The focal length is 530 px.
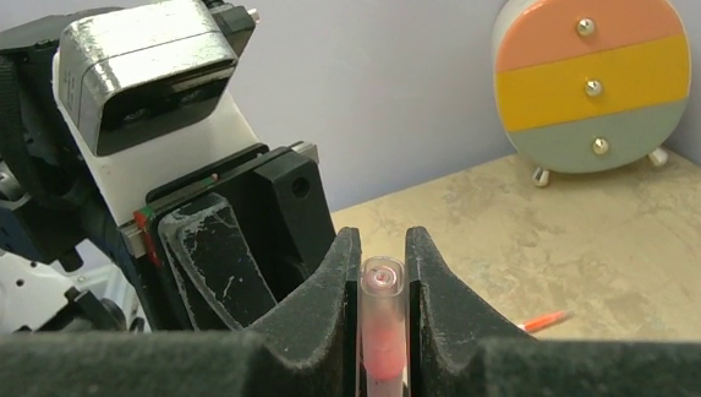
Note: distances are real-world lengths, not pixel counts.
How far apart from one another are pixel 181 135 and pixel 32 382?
0.513 ft

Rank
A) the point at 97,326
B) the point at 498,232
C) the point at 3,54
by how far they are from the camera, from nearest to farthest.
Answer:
1. the point at 3,54
2. the point at 97,326
3. the point at 498,232

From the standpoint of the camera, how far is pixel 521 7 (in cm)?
63.4

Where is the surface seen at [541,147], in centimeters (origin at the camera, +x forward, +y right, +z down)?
(66.8, 24.8, -6.6)

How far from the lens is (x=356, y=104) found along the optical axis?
2.545ft

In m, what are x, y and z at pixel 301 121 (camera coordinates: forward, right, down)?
(0.772, -0.069, -0.111)

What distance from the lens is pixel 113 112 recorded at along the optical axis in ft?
0.47

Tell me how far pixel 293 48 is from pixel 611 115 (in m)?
0.42

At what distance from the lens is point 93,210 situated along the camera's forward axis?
9.78 inches

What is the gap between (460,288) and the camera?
0.320ft

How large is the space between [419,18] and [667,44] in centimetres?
32.2

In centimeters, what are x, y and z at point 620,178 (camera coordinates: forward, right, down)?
(68.8, 36.6, -2.7)

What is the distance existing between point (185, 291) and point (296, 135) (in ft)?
2.02

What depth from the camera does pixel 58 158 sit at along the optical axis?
0.23 metres

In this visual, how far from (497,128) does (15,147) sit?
71.9 cm

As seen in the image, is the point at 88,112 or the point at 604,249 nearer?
the point at 88,112

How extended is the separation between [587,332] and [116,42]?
1.614 feet

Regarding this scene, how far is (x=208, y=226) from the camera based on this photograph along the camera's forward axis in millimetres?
171

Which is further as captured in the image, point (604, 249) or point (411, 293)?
point (604, 249)

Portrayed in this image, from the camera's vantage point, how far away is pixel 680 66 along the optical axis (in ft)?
1.94

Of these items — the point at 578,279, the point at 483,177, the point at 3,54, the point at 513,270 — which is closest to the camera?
the point at 3,54

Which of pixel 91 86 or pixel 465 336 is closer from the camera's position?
pixel 465 336

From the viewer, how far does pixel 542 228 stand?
25.31 inches
